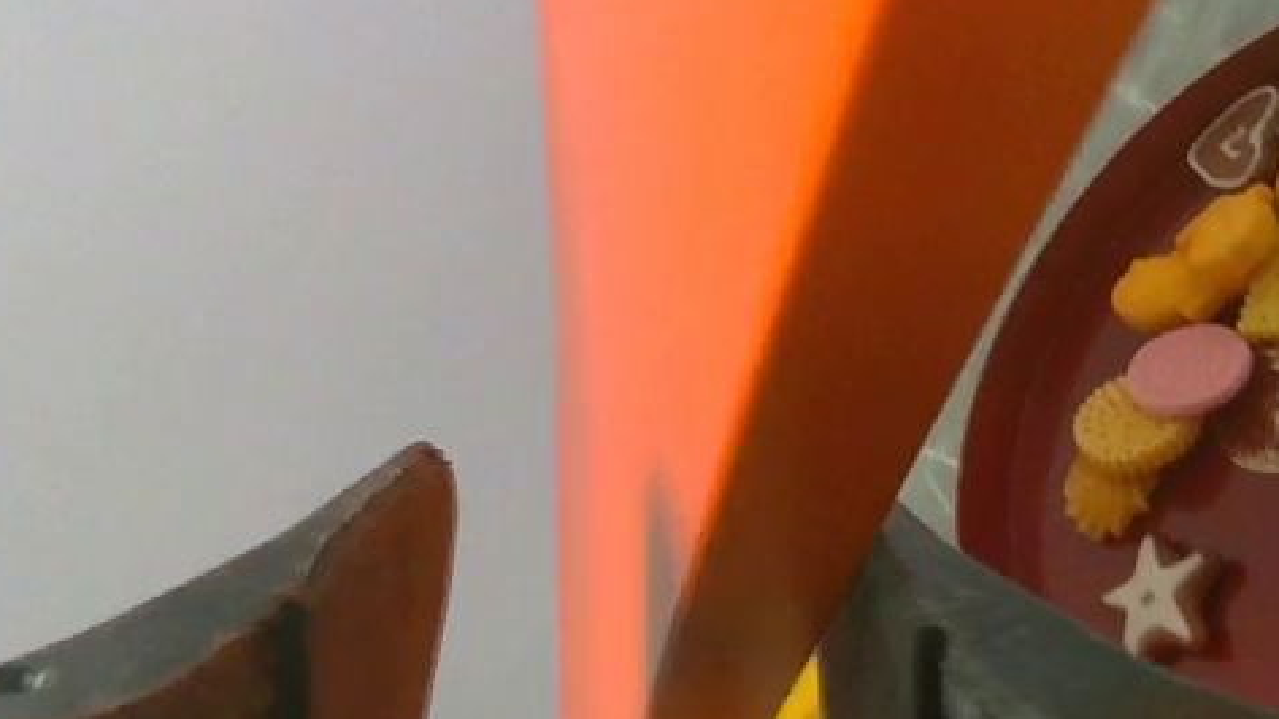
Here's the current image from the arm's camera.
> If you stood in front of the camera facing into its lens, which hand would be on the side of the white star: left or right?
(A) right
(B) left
(B) left
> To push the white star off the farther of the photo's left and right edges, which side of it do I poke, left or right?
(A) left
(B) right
(B) right
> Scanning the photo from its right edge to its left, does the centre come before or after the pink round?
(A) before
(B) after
(B) after
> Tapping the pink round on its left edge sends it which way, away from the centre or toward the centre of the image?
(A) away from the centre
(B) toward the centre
(A) away from the centre
